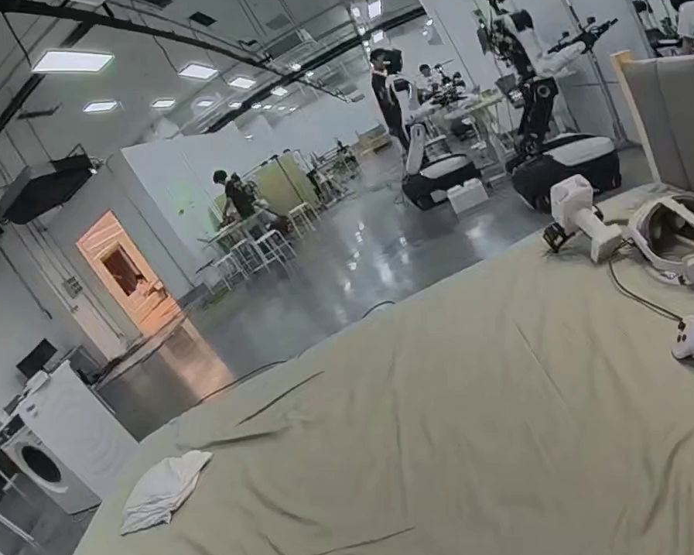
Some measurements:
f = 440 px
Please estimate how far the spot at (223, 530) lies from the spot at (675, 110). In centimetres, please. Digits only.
134.8

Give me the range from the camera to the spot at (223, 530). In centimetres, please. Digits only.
71.0

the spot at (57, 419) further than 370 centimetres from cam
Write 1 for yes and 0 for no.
0

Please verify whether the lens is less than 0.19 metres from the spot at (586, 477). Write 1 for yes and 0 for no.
0

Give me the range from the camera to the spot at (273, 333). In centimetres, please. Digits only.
346.1

